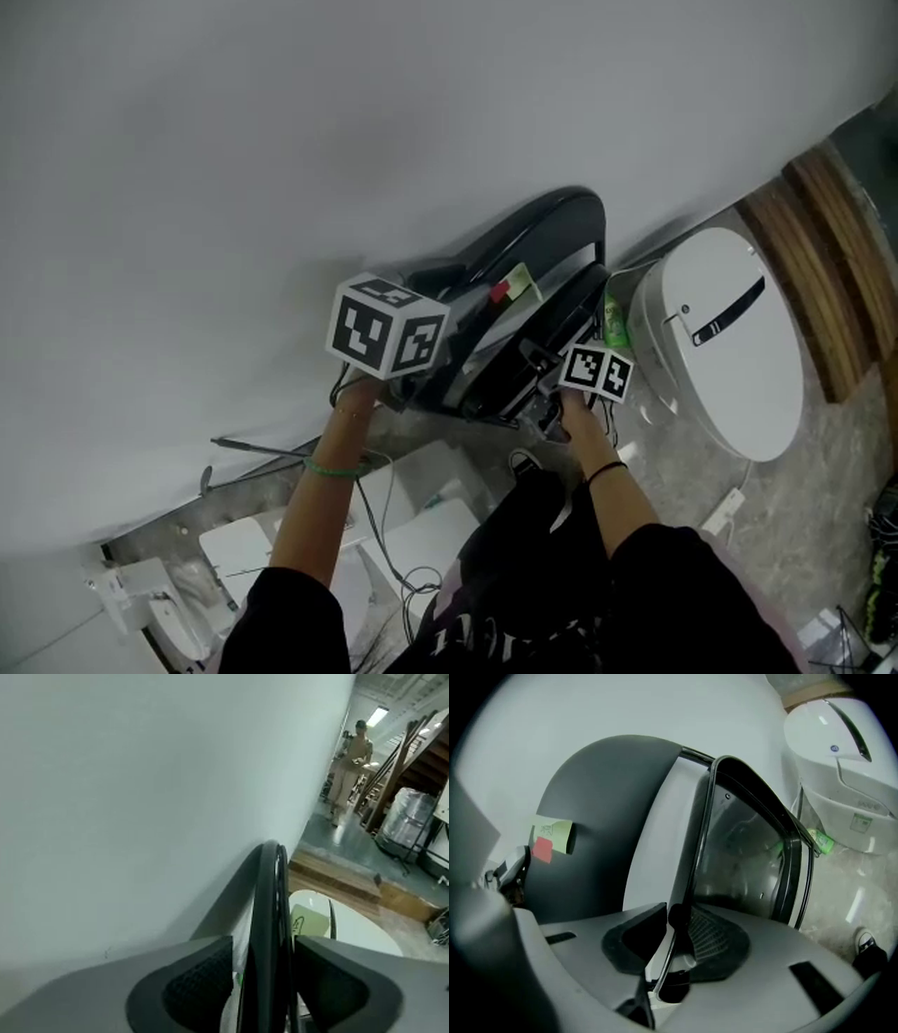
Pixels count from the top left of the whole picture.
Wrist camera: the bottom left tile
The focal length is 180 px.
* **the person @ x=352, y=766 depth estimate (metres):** 2.26
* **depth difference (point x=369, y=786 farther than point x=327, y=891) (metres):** 2.06
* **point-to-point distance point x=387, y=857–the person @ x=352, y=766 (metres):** 1.58
